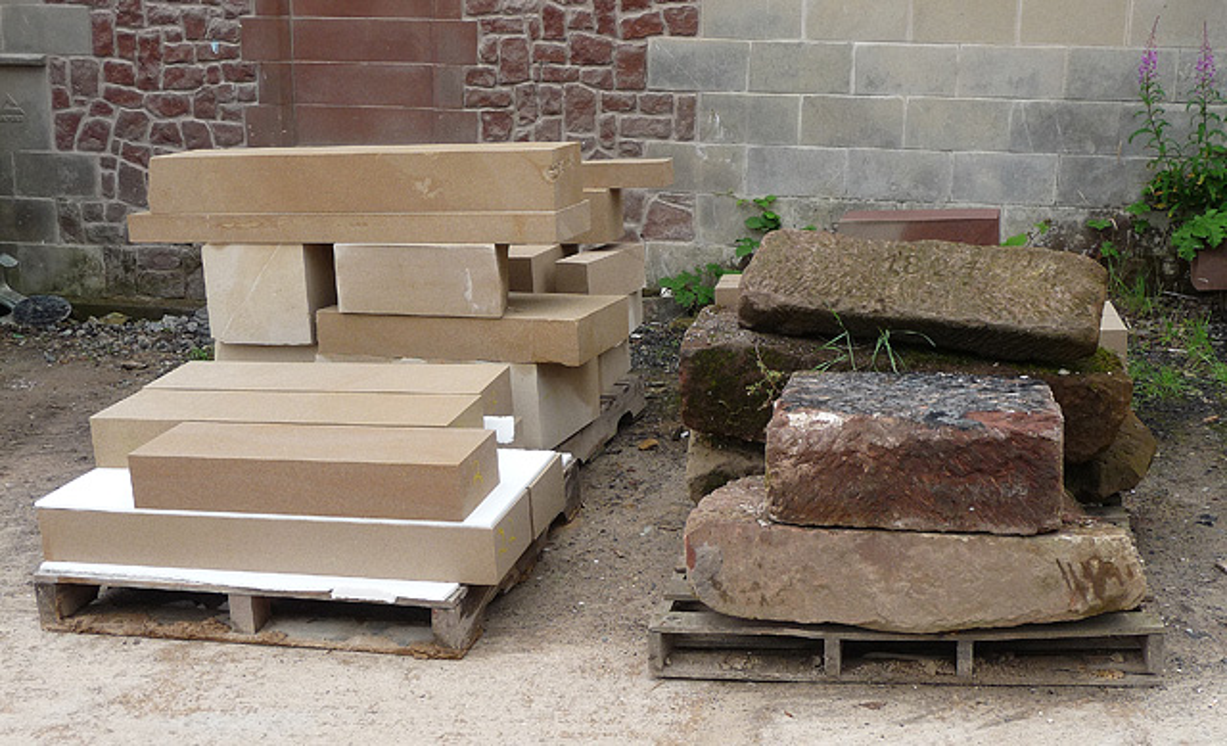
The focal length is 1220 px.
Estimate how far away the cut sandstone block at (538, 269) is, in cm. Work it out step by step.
Edge pixels: (507, 257), (562, 257)
Actual span ≈ 26.2 cm
Apparent span = 562 - 507 = 55 px
Distance = focal length × actual span / apparent span = 1220 × 26.2 / 55 = 581.2 cm
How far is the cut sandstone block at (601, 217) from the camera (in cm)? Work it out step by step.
Edge pixels: (598, 189), (598, 245)
Actual span ≈ 29.7 cm
Apparent span = 245 - 189 = 56 px
Distance = focal length × actual span / apparent span = 1220 × 29.7 / 56 = 647.0 cm
